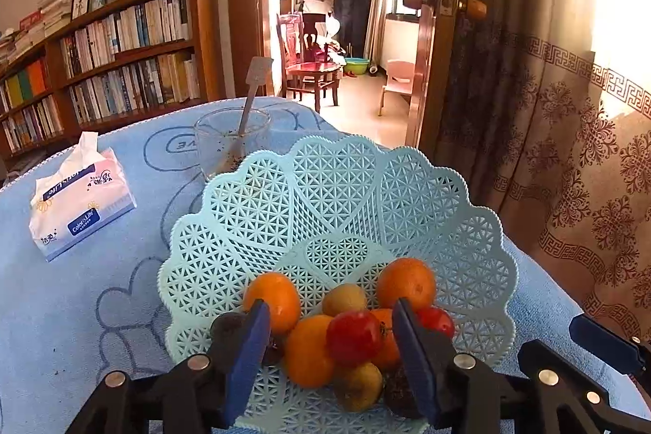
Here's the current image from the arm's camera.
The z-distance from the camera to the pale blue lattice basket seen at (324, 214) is 24 cm.
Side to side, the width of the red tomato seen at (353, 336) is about 3 cm.
